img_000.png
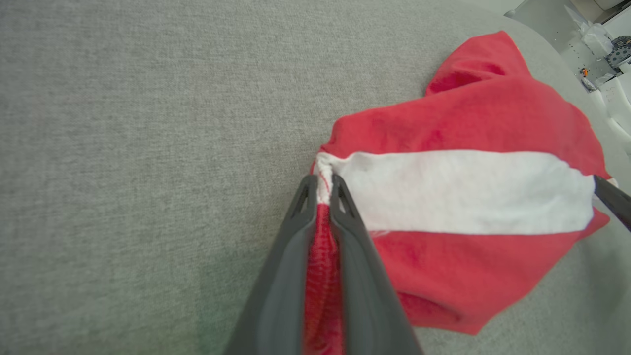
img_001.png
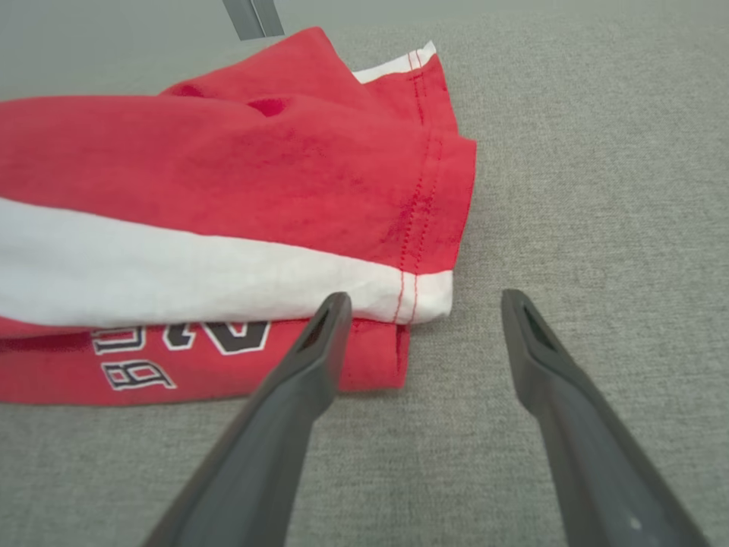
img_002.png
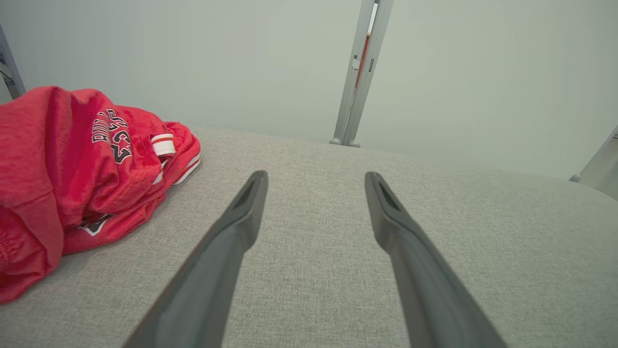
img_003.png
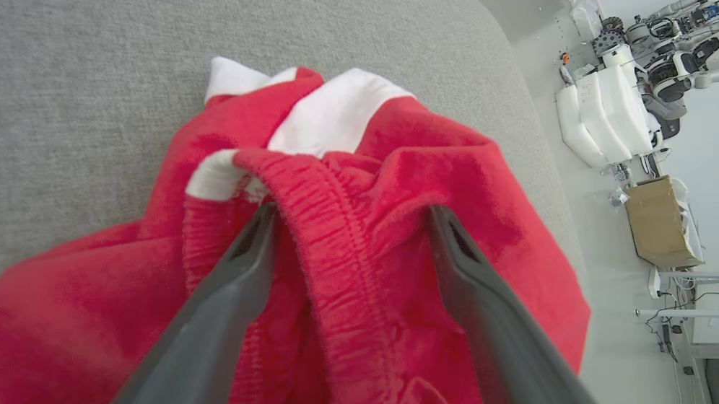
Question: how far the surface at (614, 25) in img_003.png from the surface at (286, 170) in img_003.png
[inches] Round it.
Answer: 140in

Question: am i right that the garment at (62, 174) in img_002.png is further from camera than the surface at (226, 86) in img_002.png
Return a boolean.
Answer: false

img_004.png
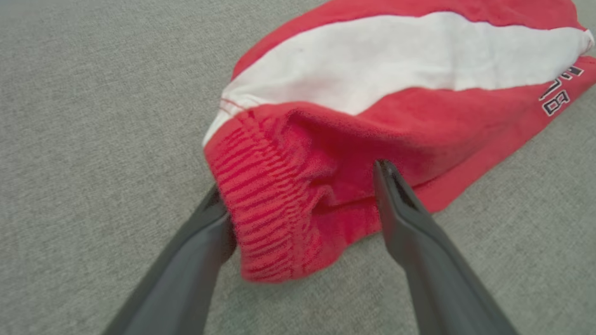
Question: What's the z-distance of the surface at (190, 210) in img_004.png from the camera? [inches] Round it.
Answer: 5in

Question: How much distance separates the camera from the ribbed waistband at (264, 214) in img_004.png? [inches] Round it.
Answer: 3in

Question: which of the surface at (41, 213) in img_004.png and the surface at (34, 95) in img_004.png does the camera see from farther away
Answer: the surface at (34, 95) in img_004.png

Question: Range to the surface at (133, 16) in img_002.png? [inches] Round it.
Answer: 23in

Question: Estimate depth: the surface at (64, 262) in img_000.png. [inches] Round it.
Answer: 3in

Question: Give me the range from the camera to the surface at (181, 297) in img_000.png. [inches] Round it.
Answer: 3in

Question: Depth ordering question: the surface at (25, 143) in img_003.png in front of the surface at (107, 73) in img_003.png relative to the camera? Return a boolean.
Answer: true

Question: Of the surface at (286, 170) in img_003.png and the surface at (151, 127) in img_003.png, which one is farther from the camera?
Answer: the surface at (151, 127) in img_003.png

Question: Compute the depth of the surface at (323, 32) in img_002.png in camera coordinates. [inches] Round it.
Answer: 25in

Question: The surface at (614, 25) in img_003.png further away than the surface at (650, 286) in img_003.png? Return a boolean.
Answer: true

